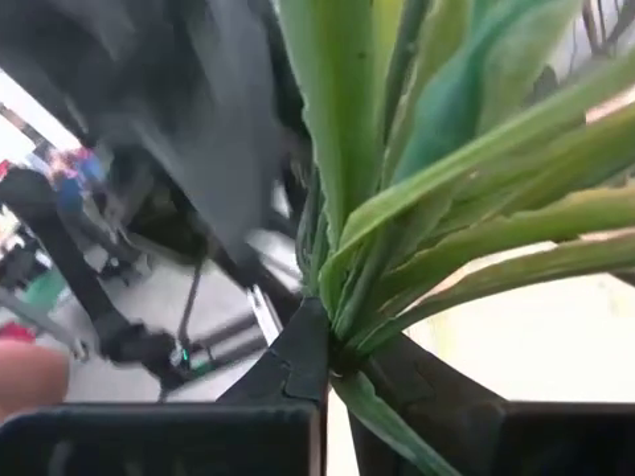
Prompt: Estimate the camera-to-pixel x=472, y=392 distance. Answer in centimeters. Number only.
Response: 6.3

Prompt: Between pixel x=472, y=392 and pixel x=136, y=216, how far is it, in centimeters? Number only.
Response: 15.9

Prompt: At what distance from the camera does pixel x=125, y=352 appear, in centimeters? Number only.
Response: 60.3

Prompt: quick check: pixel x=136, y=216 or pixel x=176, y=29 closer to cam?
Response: pixel x=176, y=29

